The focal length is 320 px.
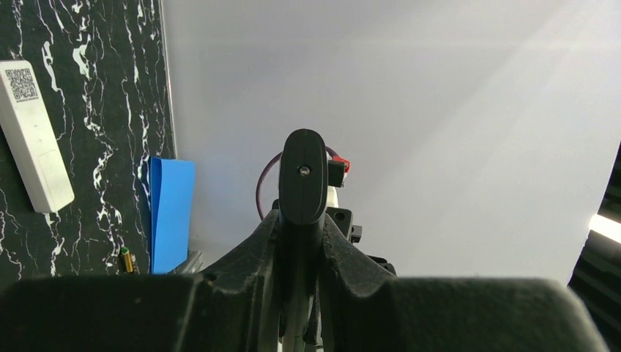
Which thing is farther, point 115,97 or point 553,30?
point 553,30

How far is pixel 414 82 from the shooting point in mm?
671

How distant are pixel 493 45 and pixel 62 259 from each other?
2.661 ft

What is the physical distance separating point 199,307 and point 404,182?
0.727m

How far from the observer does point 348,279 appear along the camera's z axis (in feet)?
0.241

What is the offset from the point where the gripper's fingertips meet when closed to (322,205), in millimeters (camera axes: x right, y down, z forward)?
(8, -10, -57)

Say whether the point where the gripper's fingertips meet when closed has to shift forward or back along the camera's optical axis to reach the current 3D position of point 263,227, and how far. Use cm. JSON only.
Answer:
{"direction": "back", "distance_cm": 2.9}

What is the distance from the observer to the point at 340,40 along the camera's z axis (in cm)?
66.4

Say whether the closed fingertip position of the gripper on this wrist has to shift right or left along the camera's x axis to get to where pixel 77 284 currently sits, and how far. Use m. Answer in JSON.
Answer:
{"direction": "left", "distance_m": 0.022}

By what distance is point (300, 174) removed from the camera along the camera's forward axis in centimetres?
9.6

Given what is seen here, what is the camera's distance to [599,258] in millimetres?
2165

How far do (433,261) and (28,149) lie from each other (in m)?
0.791

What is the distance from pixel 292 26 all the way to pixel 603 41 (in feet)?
2.048

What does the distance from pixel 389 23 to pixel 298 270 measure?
674 millimetres

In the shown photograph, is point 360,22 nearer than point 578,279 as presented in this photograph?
Yes

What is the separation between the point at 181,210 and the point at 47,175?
36.0 centimetres

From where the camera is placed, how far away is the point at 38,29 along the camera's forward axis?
1.087 ft

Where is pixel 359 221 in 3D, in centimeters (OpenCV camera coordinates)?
(13.0, 10.0, 76.0)

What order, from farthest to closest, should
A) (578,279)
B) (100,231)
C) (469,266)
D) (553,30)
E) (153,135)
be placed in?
(578,279) → (469,266) → (553,30) → (153,135) → (100,231)

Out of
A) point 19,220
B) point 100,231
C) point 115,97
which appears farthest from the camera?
point 115,97

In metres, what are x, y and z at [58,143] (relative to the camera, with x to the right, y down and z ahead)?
(-0.283, -0.041, 0.360)

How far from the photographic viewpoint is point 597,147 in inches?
26.62

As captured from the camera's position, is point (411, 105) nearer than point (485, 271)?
Yes

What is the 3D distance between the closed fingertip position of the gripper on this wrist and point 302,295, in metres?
0.047

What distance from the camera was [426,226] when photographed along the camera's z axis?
75.4 cm

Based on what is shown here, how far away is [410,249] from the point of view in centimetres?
77.5

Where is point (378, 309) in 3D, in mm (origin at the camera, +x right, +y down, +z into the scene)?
(10, 18, 43)
